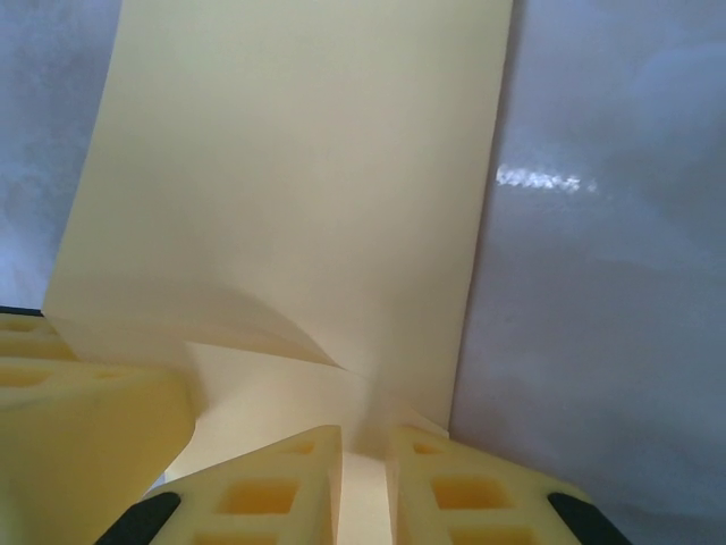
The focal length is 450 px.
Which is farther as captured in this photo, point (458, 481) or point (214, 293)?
point (214, 293)

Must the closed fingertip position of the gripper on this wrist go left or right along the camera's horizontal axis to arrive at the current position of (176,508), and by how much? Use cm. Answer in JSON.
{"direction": "left", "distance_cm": 2.6}

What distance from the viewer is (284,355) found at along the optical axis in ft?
0.338

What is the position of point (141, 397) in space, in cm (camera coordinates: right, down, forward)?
(-4.4, 2.4, 8.7)

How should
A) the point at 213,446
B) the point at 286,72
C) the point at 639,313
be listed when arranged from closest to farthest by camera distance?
the point at 639,313 → the point at 286,72 → the point at 213,446

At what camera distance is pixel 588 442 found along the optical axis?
7.1cm

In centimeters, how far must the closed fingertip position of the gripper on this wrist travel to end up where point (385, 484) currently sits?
1.0

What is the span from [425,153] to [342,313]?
0.120ft

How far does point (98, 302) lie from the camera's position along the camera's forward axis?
0.119 m

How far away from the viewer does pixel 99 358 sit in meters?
0.103

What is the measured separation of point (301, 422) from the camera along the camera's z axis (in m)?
0.104

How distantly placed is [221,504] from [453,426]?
0.043 m

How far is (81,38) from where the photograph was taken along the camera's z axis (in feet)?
0.412

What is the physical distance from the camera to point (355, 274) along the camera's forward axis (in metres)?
0.089

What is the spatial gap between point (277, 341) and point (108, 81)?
0.271ft

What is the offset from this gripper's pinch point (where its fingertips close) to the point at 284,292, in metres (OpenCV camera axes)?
(-0.018, -0.032, 0.007)

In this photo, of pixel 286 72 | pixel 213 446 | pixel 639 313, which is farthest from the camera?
pixel 213 446

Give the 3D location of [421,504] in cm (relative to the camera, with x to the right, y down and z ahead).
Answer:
(0.8, 3.1, 6.1)

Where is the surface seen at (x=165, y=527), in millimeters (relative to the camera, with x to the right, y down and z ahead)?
(-25, 32, 56)

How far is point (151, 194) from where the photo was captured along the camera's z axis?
0.369 ft

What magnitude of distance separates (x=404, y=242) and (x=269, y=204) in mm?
33

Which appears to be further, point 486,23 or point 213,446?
point 213,446

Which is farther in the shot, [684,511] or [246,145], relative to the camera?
[246,145]

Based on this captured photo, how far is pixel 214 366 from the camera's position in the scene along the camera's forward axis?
111 mm

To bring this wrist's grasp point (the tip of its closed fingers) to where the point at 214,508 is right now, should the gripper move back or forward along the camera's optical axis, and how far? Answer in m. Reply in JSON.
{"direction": "back", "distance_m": 0.032}

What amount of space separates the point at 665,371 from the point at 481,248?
0.105 ft
